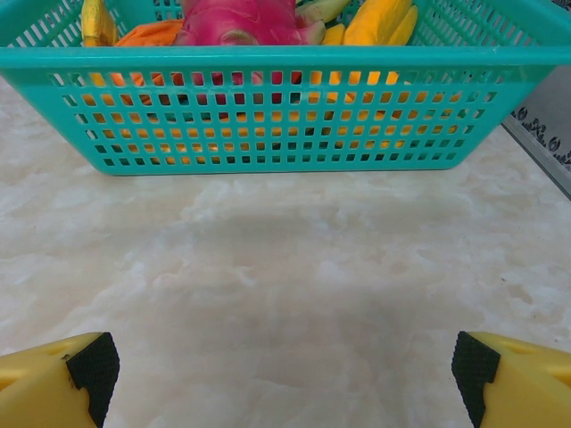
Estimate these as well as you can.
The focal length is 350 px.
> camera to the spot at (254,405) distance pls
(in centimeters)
approx. 15.9 cm
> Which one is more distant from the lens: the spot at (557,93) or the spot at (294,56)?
the spot at (557,93)
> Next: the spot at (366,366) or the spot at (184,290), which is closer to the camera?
the spot at (366,366)
